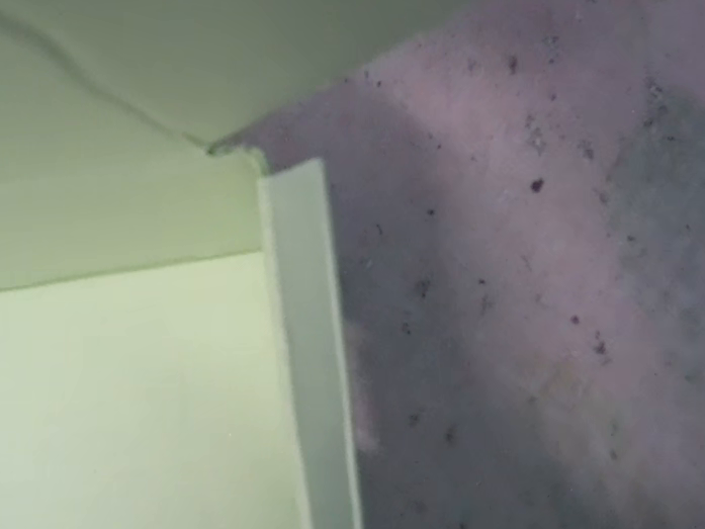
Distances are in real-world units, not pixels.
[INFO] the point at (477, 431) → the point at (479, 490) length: 9 mm
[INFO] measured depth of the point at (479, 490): 124 mm
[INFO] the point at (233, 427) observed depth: 121 mm
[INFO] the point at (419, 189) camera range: 131 mm
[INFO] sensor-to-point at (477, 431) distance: 125 mm
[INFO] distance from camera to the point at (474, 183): 131 mm
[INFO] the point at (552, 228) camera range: 130 mm
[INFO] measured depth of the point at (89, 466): 120 mm
